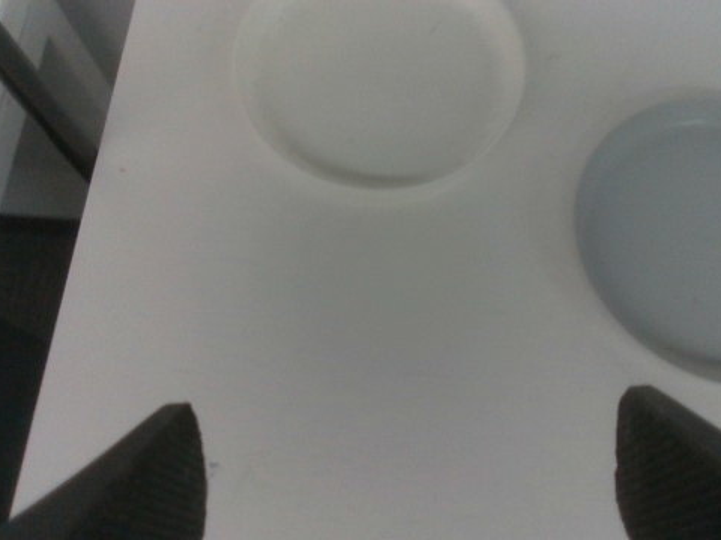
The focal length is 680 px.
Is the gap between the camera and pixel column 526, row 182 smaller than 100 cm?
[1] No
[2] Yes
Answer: 2
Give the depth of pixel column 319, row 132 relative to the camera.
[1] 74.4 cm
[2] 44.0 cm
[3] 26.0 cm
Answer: 2
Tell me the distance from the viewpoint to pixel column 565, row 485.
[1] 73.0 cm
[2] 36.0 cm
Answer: 2
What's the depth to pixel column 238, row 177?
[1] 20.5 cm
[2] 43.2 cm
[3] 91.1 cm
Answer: 2
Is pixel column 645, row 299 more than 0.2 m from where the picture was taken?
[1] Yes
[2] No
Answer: 1
